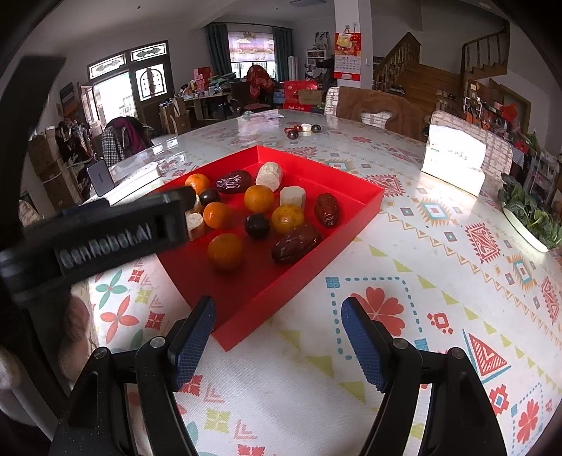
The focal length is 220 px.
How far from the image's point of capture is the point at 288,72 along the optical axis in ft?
16.705

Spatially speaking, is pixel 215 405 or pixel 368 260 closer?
pixel 215 405

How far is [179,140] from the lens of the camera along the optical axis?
59.4cm

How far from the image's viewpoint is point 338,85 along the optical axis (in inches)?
81.49

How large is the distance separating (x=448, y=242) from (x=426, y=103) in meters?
3.807

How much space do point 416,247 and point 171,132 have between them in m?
4.795

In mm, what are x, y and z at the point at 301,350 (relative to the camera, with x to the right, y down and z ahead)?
(17, 78, 141)

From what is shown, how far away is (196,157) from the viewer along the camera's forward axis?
17.31 inches

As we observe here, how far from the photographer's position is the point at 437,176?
0.328 metres

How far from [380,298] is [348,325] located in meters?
0.086

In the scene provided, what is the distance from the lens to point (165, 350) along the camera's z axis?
6.6cm

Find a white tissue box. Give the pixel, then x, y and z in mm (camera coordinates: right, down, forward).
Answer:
(455, 164), at (341, -149, 287)

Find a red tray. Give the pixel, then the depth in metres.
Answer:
[355, 189], 0.260 metres

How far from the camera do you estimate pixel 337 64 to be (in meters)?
1.886

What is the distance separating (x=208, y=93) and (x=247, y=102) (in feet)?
2.849

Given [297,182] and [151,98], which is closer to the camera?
[297,182]

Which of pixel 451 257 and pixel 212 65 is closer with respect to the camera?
pixel 451 257

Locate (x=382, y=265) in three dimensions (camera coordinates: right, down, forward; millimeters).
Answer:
(102, 23, 192)

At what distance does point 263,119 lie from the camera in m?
0.712
